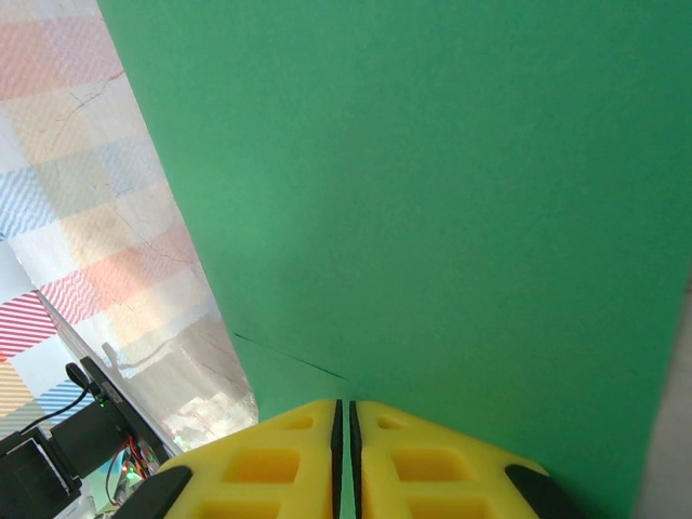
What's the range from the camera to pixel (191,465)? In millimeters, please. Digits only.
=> 63
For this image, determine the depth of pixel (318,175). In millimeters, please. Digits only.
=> 66
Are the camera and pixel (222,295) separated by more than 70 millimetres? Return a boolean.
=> true
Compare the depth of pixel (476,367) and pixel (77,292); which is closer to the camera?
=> pixel (476,367)
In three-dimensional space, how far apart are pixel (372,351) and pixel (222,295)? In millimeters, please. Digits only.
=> 52
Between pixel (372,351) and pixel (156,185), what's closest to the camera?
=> pixel (372,351)
